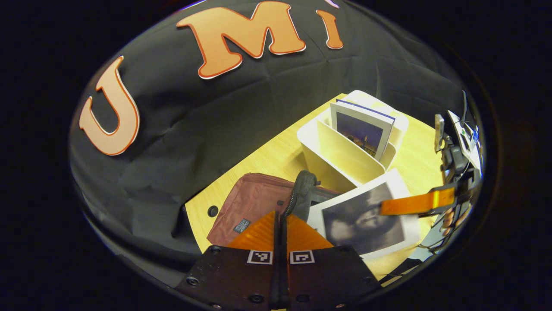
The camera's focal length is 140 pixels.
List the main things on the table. A bag, a white bin holding a book-like item, and a black-and-white picture
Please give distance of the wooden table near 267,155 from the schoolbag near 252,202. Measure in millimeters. roughly 263 mm
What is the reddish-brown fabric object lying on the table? It looks like a bag or a soft case.
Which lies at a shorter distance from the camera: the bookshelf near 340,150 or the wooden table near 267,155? the bookshelf
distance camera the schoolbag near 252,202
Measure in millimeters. roughly 356 mm
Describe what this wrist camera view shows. A gripper with orange fingers reaches over a light wooden table that holds a reddish-brown bag, a white bin with a book-like item in it, and a black-and-white picture. Behind the table hangs a dark cloth with large peach-coloured letters on it. The fisheye view is surrounded by black.
